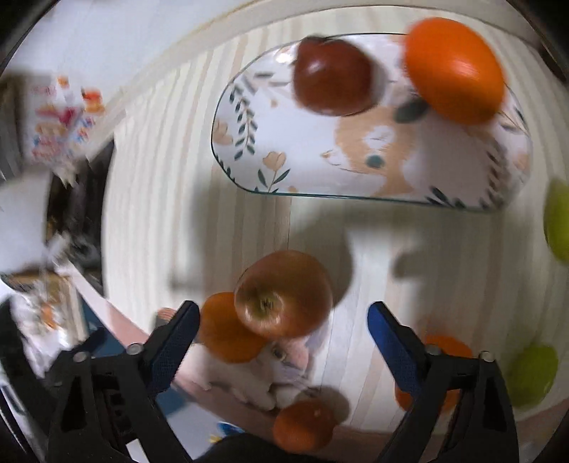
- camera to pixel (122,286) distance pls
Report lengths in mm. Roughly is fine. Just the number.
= 331
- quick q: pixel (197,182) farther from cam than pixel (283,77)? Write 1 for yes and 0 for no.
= 1
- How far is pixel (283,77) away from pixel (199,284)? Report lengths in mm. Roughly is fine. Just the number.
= 235
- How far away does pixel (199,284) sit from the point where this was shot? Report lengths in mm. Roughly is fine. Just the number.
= 230
